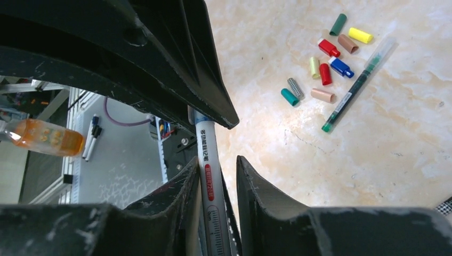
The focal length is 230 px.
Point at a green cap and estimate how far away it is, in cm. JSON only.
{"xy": [335, 31], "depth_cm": 33.3}
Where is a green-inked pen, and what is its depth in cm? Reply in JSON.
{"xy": [386, 45], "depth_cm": 29.1}
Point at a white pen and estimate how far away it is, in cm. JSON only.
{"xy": [95, 121], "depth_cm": 68.9}
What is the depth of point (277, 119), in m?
0.356
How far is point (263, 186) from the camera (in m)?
0.095
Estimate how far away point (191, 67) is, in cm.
12.1
